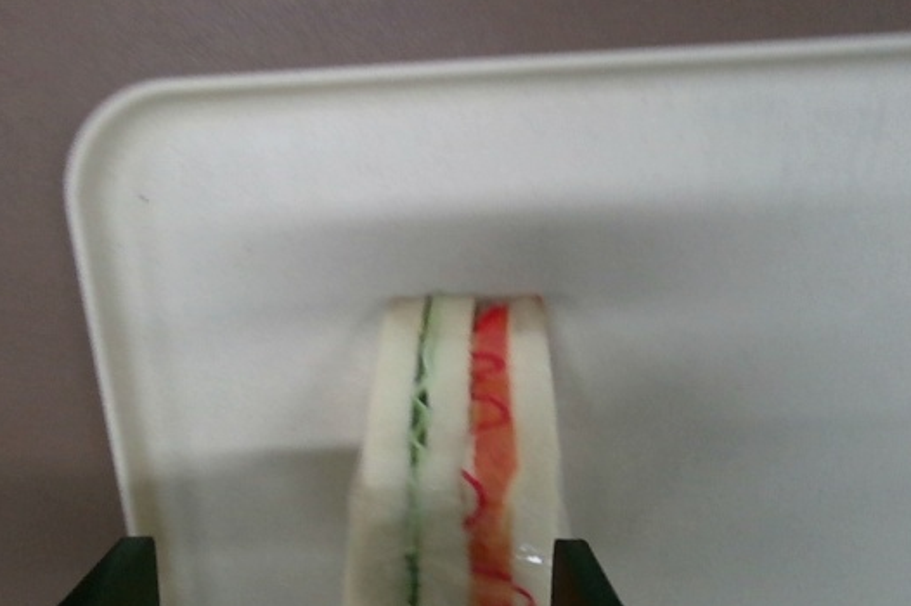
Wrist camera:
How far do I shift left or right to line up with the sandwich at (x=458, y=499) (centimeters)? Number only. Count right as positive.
+2.4
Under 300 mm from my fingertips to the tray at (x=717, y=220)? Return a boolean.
true
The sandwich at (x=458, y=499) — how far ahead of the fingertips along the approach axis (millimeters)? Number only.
5
